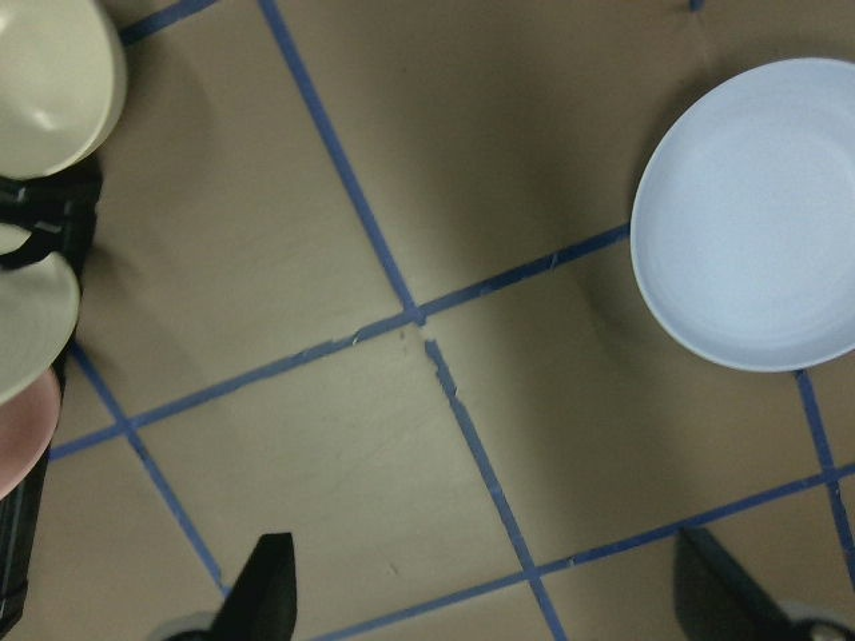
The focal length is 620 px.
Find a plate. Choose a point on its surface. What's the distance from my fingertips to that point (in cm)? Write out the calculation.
Where the fingertips would meet: at (479, 545), depth ≈ 16.0 cm
Plate: at (743, 233), depth ≈ 45.0 cm
Ahead = object depth - fingertip depth = 45.0 - 16.0 = 29.0 cm
Right of the fingertips ≈ 21.5 cm
Down from the fingertips ≈ -12.3 cm
Total distance = √(ahead² + right² + down²) = √(29.0² + 21.5² + (-12.3)²) = 38.1 cm
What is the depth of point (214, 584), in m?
0.571
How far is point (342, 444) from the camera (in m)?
0.522
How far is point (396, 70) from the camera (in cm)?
43.4
